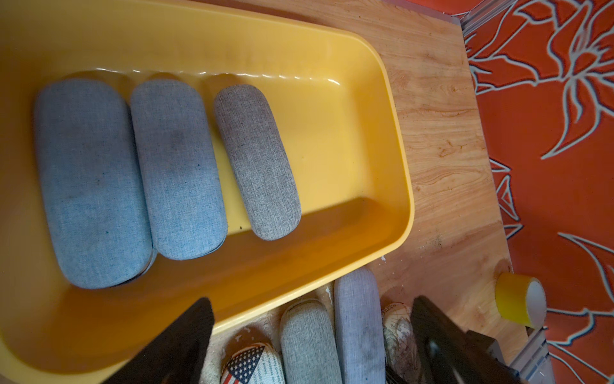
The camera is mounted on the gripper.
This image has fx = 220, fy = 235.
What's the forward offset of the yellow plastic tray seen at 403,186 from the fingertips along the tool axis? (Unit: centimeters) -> The forward offset of the yellow plastic tray seen at 403,186 from the gripper's fingertips along the approach axis is 18.5 centimeters.
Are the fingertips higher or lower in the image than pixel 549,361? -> In the image, the fingertips appear higher than pixel 549,361.
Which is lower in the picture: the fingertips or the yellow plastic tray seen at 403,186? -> In the picture, the fingertips appear lower than the yellow plastic tray seen at 403,186.
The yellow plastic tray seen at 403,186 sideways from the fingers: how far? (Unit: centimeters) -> To line the gripper up with the yellow plastic tray seen at 403,186, it needs to move 12.1 centimeters to the right.
